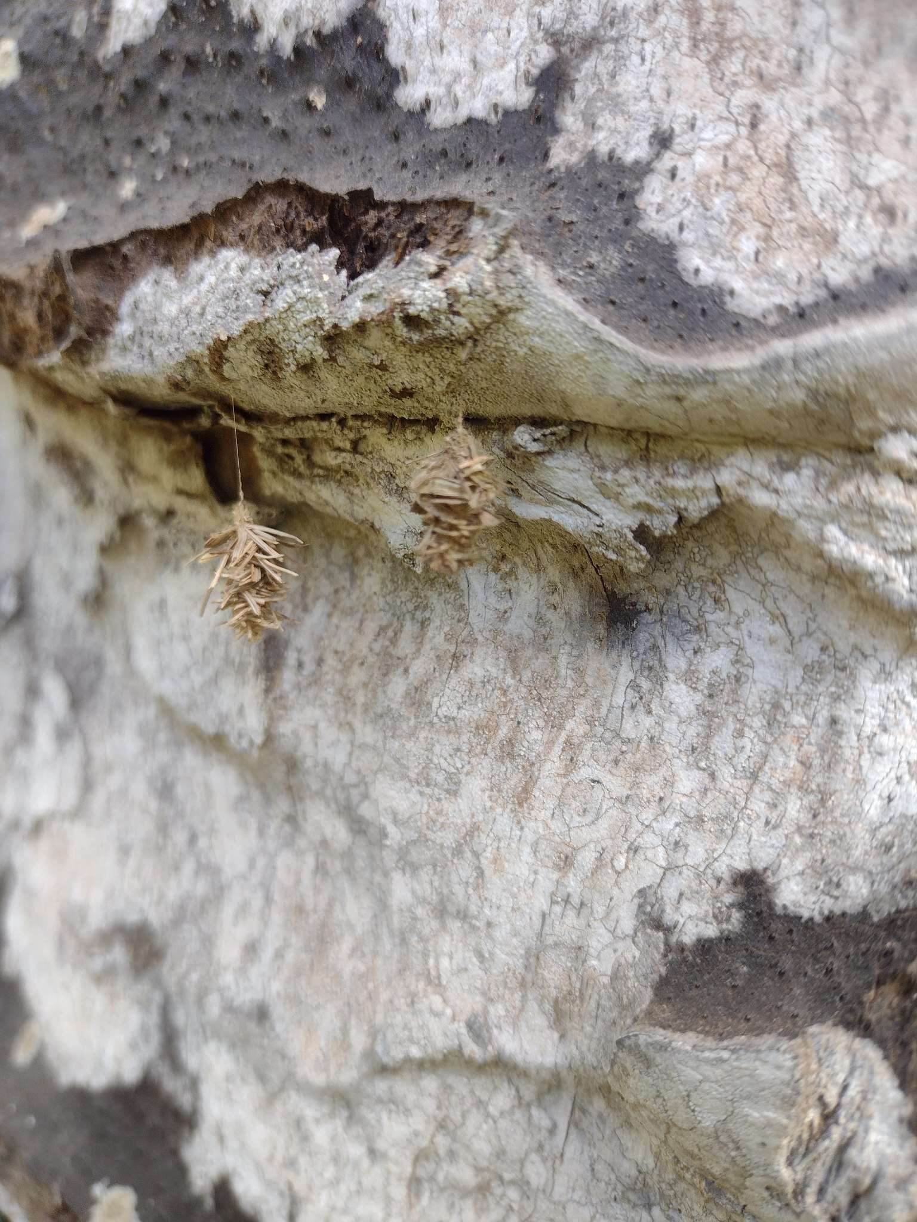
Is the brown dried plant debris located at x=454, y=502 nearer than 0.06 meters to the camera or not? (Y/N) N.
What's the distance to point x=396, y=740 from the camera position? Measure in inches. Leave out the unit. 6.3
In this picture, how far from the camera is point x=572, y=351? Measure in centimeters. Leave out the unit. 12.0
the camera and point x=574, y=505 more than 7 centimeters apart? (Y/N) Y.
